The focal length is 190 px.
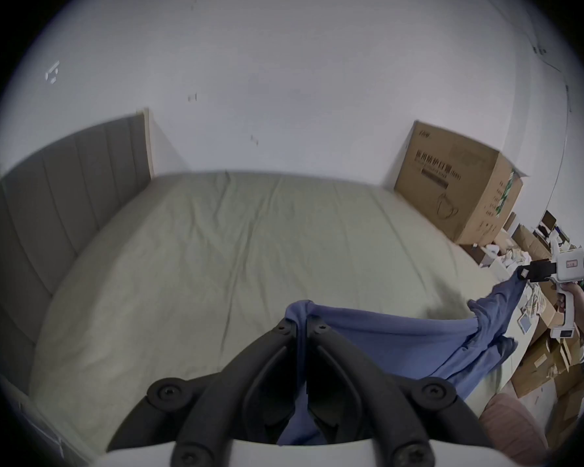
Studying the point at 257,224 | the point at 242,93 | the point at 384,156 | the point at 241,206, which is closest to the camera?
the point at 257,224

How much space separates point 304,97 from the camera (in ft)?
2.523

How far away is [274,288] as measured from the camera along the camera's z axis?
14.65 inches

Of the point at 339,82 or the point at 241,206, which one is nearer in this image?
the point at 241,206

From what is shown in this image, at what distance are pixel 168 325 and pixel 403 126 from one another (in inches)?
54.19

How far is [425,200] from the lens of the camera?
860mm

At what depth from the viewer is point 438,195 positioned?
76.5 cm

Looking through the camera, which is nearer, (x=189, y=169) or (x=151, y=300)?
(x=151, y=300)

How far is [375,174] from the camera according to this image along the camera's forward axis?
1074 mm

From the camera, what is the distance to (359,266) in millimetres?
456

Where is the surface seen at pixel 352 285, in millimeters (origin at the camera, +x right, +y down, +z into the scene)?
(137, 120, 399)

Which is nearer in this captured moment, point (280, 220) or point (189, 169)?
point (280, 220)

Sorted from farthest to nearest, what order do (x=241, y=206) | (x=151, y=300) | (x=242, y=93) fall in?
(x=242, y=93) > (x=241, y=206) > (x=151, y=300)

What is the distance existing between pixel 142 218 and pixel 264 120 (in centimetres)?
70.3

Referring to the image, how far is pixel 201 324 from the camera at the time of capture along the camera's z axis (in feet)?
0.923

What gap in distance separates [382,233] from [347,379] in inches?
24.96

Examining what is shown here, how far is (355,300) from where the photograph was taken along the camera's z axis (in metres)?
0.368

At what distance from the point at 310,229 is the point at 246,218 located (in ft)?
0.654

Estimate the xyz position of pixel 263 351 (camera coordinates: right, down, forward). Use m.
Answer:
(-0.013, 0.052, 0.072)

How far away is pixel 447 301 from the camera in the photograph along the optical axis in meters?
0.377

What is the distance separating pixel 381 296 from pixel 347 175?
85.1 cm

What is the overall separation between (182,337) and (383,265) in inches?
19.82

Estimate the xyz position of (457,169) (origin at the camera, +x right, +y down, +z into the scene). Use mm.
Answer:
(792, -320, 626)
